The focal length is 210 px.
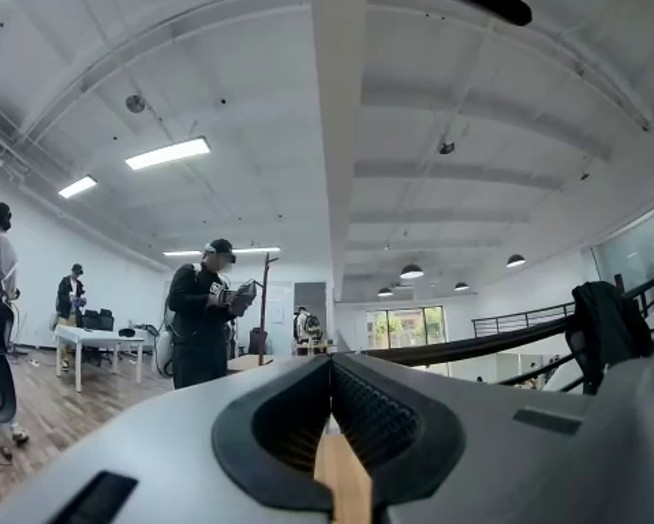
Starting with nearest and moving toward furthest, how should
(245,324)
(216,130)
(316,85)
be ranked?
1. (316,85)
2. (216,130)
3. (245,324)

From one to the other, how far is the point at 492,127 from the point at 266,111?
124.10 inches

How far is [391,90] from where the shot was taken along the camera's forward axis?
6.089 feet

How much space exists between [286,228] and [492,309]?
24.501 ft

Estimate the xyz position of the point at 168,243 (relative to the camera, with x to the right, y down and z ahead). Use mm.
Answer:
(-4860, -532, 5415)

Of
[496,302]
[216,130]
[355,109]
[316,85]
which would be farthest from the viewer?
[496,302]

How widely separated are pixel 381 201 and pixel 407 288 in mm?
3755

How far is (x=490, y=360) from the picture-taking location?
6.801 metres

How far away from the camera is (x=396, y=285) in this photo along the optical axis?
6680 mm

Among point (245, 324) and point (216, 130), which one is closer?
point (216, 130)

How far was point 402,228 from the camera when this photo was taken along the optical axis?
4876mm

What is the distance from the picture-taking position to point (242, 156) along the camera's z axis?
2.805 metres

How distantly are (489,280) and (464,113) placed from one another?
247.79 inches

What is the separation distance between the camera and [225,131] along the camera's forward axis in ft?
7.668

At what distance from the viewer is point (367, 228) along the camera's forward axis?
4860 millimetres

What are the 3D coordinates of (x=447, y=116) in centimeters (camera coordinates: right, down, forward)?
(158.7, -191.6, 212.6)

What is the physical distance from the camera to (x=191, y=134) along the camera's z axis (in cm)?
227.9

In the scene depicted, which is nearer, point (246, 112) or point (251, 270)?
point (246, 112)

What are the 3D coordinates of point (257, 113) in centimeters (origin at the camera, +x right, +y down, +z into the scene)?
(-87.1, -183.4, 214.2)

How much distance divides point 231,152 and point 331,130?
7.966 feet

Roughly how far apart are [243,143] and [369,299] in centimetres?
565.3

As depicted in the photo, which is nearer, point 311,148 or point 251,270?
point 311,148

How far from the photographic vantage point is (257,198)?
3.846m
